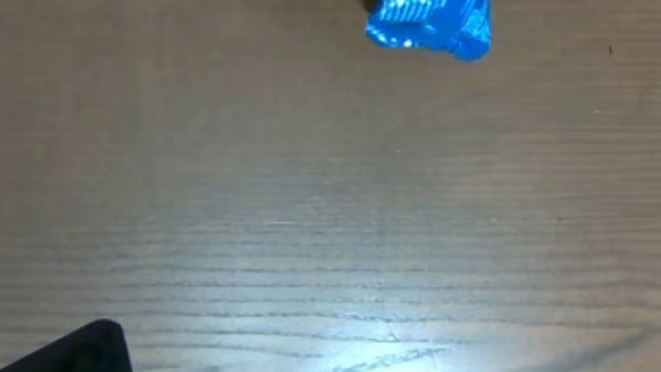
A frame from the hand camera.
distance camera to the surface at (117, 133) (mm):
310
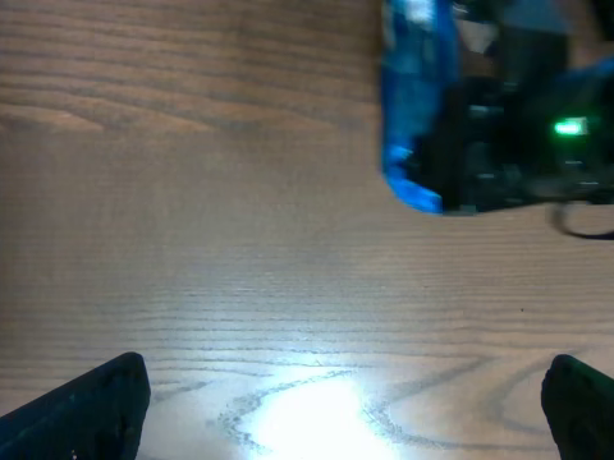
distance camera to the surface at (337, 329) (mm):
313
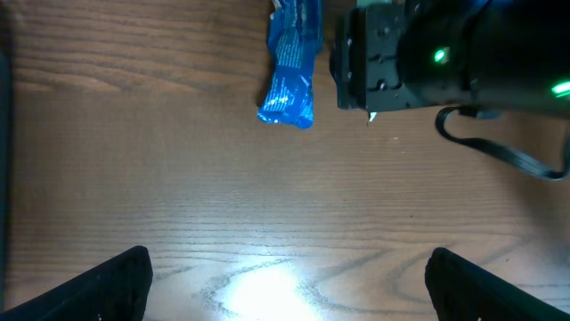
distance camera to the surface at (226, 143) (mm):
302
